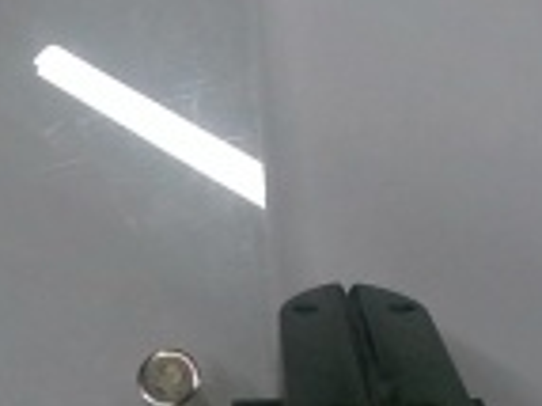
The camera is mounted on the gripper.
Where along the depth axis is the surface at column 134, row 396, counting from the camera? [millimeters] Leave out the unit.
Answer:
127
Please report how much more distance separates the camera from the surface at column 282, row 111 than from the short metal stud @ column 168, row 377. [millimeters] Leave out the unit.
Answer:
38
